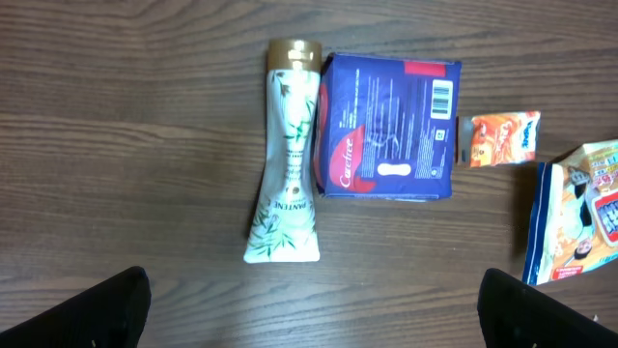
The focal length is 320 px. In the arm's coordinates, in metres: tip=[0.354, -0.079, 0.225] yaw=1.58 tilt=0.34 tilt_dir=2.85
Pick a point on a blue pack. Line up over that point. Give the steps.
Blue pack: pixel (384, 134)
Spot straight below the gripper: (286, 185)
Offset right in the picture ≈ 0.083 m
Offset up in the picture ≈ 0.045 m
Picture right, in the arm's axes = (cos(yaw), sin(yaw)) = (cos(1.58), sin(1.58)) = (-0.009, 1.000)
Picture up, in the arm's axes = (-sin(yaw), cos(yaw)) = (-1.000, -0.009)
Move = offset right · picture right + offset up · picture up = 0.083 · (-0.009, 1.000) + 0.045 · (-1.000, -0.009) = (-0.046, 0.083) m
New position = tip + move = (0.354, -0.079) + (-0.046, 0.083) = (0.308, 0.004) m
Distance to move = √((-0.046)² + 0.083²) = 0.095 m
Lined up to begin with (within 0.02 m)? 0.095 ≥ 0.02, so no
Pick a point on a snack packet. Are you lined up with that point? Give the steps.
Snack packet: pixel (574, 218)
Spot straight below the gripper: (286, 185)
Offset right in the picture ≈ 0.303 m
Offset up in the picture ≈ -0.041 m
Picture right, in the arm's axes = (cos(yaw), sin(yaw)) = (cos(1.58), sin(1.58)) = (-0.009, 1.000)
Picture up, in the arm's axes = (-sin(yaw), cos(yaw)) = (-1.000, -0.009)
Move = offset right · picture right + offset up · picture up = 0.303 · (-0.009, 1.000) + (-0.041) · (-1.000, -0.009) = (0.038, 0.303) m
New position = tip + move = (0.354, -0.079) + (0.038, 0.303) = (0.392, 0.224) m
Distance to move = √(0.038² + 0.303²) = 0.305 m
Lined up (within 0.02 m)? 0.305 ≥ 0.02, so no
